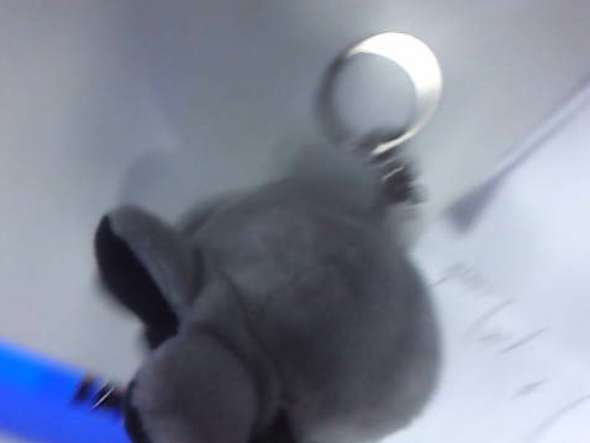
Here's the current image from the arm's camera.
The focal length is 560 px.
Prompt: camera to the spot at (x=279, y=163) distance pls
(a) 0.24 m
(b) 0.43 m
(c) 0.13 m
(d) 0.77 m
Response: (c)

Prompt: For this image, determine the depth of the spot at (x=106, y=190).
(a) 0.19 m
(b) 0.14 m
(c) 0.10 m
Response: (b)

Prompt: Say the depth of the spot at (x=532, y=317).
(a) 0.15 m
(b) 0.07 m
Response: (a)

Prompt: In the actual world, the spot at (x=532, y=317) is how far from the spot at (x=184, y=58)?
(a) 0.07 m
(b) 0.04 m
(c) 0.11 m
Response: (c)

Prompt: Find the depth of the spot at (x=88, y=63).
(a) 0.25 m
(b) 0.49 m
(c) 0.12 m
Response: (c)

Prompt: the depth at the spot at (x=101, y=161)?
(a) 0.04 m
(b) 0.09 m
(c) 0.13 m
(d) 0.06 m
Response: (c)

